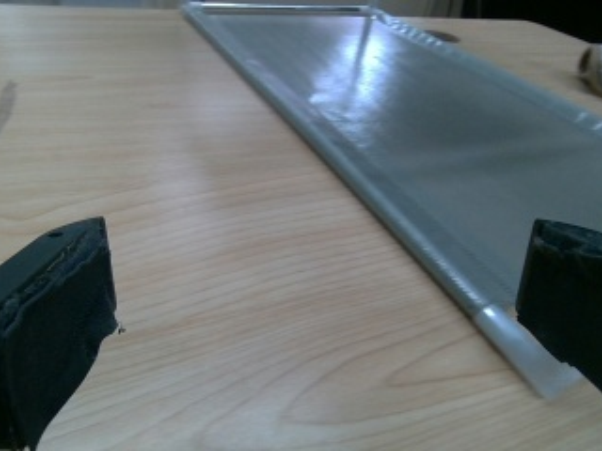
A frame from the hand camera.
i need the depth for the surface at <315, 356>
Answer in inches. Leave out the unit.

5.9

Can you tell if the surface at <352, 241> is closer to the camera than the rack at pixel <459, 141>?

Yes.

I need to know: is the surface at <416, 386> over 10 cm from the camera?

Yes.

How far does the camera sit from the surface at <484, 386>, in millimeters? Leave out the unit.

153

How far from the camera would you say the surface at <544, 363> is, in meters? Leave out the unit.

0.164

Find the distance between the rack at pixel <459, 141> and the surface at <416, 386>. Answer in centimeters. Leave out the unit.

20.8

